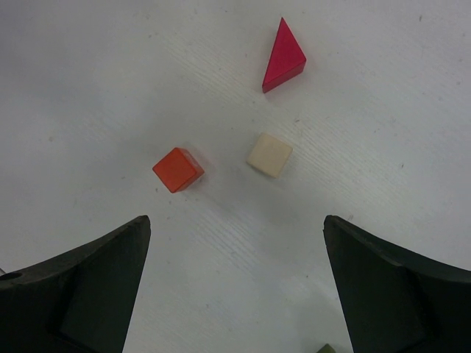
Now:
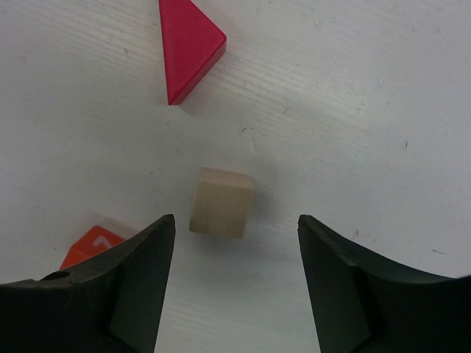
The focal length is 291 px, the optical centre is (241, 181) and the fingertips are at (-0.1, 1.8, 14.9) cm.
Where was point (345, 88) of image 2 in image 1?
[369, 116]
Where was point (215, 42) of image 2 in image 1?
[300, 60]
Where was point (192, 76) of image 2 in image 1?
[280, 74]
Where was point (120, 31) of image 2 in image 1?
[246, 44]
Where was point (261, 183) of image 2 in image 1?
[295, 154]
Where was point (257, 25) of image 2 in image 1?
[326, 63]
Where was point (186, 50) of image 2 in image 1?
[282, 60]
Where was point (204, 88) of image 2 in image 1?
[282, 89]
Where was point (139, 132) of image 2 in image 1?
[235, 102]
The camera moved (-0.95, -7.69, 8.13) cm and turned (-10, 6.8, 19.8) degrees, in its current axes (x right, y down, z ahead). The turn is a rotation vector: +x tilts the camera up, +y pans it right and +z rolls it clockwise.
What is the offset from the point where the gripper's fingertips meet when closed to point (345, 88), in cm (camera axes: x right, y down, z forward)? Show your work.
Same point in image 1: (369, 116)
Lens distortion: small
Corrected for the turn = (369, 116) rotated by (10, -6.8, -19.8) degrees = (299, 29)
Disparity in y = 29 − 88 = -59 px
Pixels from centre = 29 − 181 = -152 px
Depth = (focal length × move down − pixels from centre × move ahead) ÷ disparity = (291 × (-7.69) − (-152) × 8.13) ÷ (-59) = (-2237.79 − (-1235.76)) ÷ (-59) = -1002.03 ÷ (-59) = 17.0 cm
Right of the camera = (x − centre x) × depth ÷ focal length = (345 − 241) × 17.0 ÷ 291 = 6.1 cm
Down from the camera = (y − centre y) × depth ÷ focal length = (88 − 181) × 17.0 ÷ 291 = -5.4 cm
Offset = (right, down, depth) − fingertips = (6.1, -5.4, 17.0) − (-0.1, 1.8, 14.9) = (6.2, -7.2, 2.1) cm
Between the fingers? no
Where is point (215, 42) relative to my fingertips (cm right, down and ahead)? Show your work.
Same point in image 1: (300, 60)
Lens distortion: small
Corrected for the turn = (300, 60) rotated by (10, -6.8, -19.8) degrees = (212, -11)
Disparity in y = -11 − 42 = -53 px
Pixels from centre = -11 − 181 = -192 px
Depth = (focal length × move down − pixels from centre × move ahead) ÷ disparity = (291 × (-7.69) − (-192) × 8.13) ÷ (-53) = (-2237.79 − (-1560.96)) ÷ (-53) = -676.83 ÷ (-53) = 12.8 cm
Right of the camera = (x − centre x) × depth ÷ focal length = (215 − 241) × 12.8 ÷ 291 = -1.1 cm
Down from the camera = (y − centre y) × depth ÷ focal length = (42 − 181) × 12.8 ÷ 291 = -6.1 cm
Offset = (right, down, depth) − fingertips = (-1.1, -6.1, 12.8) − (-0.1, 1.8, 14.9) = (-1.0, -7.9, -2.1) cm
Between the fingers? no
